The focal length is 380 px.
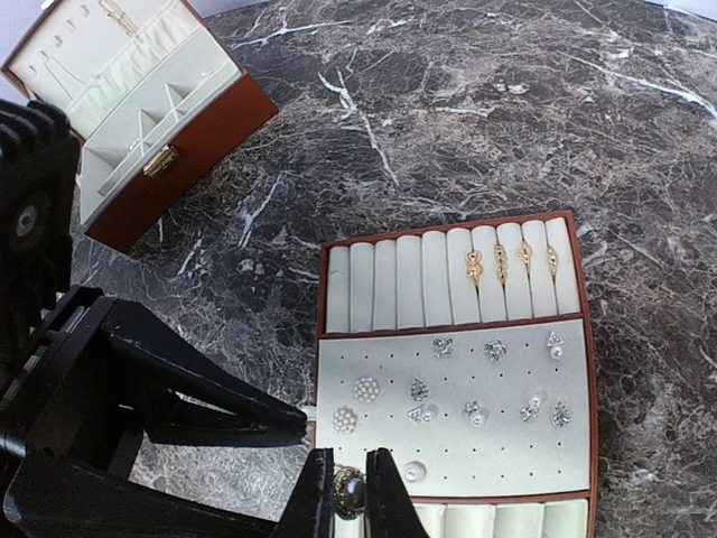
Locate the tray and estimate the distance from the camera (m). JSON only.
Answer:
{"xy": [387, 361], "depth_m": 0.204}

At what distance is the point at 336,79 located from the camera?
0.337m

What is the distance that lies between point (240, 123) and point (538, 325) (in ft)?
1.001

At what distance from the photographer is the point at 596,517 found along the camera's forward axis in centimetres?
14.8

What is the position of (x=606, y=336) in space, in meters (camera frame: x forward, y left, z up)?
(0.182, -0.146, -0.038)

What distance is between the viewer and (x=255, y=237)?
0.304 metres

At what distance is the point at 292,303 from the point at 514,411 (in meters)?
0.164

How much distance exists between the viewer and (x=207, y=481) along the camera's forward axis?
24.5 centimetres

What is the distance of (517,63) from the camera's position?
0.266 m

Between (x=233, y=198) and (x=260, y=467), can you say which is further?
(x=233, y=198)

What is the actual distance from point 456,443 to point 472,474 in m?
0.019

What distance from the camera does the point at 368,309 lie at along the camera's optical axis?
0.223m

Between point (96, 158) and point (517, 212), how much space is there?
1.577 feet

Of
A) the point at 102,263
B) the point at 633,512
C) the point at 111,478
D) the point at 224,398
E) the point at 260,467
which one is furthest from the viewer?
the point at 102,263

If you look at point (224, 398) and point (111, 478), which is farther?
point (224, 398)

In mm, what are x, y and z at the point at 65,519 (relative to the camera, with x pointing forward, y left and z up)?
(65, 72, -64)

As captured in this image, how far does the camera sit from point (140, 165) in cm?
31.8

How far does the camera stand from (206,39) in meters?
0.393
